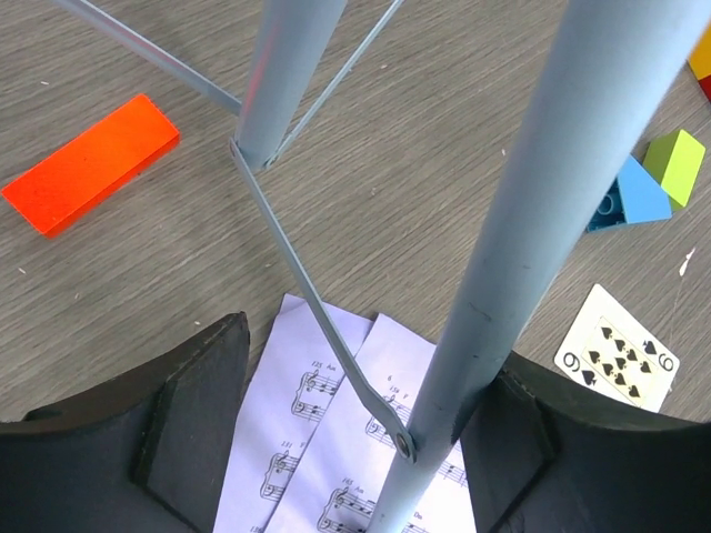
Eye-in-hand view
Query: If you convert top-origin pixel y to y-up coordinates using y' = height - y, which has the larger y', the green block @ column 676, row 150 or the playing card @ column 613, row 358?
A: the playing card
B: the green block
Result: B
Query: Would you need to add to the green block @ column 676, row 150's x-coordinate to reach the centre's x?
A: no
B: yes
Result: A
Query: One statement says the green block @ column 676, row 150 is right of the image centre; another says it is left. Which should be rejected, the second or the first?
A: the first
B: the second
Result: B
